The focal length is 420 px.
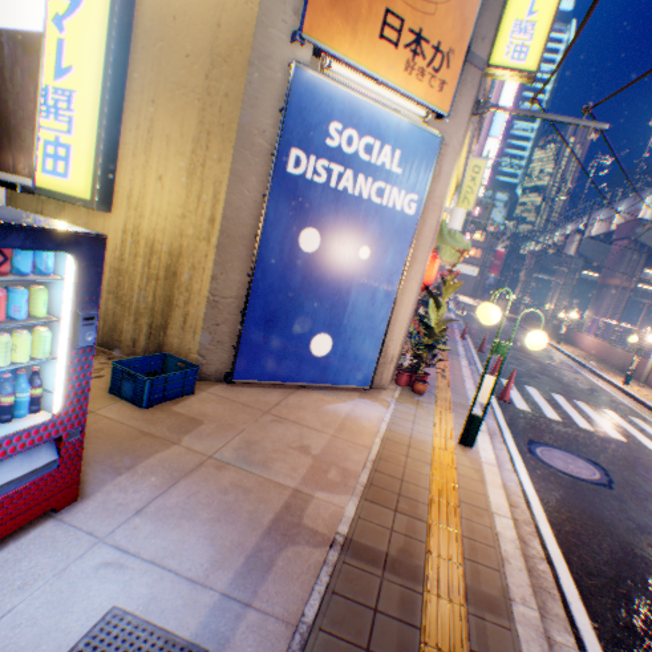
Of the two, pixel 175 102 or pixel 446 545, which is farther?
pixel 175 102

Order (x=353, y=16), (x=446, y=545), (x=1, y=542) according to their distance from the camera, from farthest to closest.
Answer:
(x=353, y=16)
(x=446, y=545)
(x=1, y=542)

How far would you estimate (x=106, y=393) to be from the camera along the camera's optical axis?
5217 millimetres

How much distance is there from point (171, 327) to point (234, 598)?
4.34 metres

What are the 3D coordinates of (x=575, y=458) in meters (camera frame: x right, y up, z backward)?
(4.63, -2.48, -7.66)

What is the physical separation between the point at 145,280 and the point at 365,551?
4873 mm

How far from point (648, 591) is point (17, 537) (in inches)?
229

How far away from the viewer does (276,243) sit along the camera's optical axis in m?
6.16

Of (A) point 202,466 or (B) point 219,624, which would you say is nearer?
(B) point 219,624

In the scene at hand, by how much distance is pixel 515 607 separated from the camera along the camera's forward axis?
10.6 feet

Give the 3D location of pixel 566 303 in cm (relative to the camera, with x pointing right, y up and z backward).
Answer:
(2260, 199, -4004)

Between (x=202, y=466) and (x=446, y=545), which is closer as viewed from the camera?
(x=446, y=545)

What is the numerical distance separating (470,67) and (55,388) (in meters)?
7.53

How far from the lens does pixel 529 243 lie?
2846 inches

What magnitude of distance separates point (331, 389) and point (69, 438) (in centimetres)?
487

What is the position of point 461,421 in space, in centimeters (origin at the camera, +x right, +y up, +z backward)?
(243, -173, -748)

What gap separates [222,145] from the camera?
5795mm

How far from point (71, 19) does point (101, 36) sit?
508 millimetres

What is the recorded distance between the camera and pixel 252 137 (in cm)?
584

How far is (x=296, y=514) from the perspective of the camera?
3.76 meters

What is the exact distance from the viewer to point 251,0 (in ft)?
18.0

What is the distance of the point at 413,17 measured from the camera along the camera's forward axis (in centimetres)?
625

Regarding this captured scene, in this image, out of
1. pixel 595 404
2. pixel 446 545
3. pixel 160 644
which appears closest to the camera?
pixel 160 644
